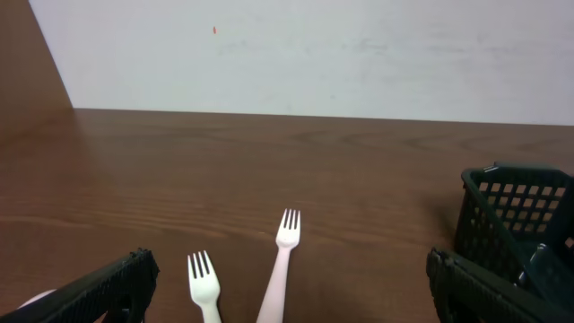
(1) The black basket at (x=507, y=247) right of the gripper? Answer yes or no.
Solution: Yes
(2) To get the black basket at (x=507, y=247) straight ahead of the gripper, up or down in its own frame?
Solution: Move down.
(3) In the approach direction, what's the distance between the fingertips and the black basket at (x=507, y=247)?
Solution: Roughly 0.096 m ahead of the tips.
